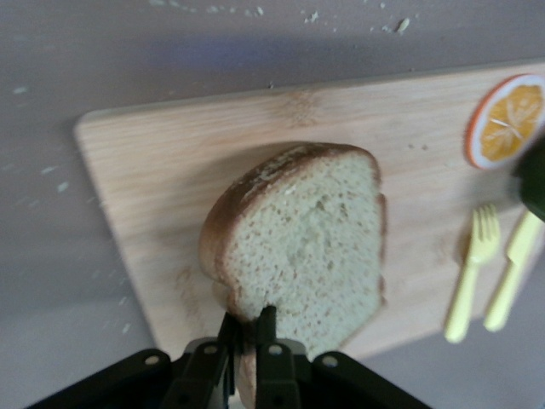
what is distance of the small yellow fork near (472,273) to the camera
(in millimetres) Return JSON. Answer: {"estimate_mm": 269}
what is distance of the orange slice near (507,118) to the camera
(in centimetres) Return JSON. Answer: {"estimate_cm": 19.6}
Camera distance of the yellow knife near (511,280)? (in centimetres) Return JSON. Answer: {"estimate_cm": 29.8}
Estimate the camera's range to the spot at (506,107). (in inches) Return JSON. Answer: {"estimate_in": 7.5}
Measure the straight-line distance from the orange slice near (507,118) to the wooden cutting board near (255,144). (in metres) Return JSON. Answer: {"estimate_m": 0.155}
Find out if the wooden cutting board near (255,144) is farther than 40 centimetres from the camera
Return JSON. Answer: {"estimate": false}
